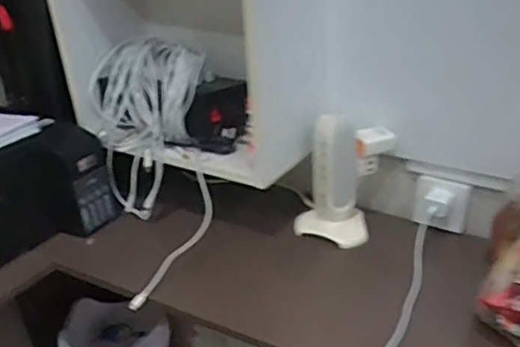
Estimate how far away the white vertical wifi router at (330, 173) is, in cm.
98.1
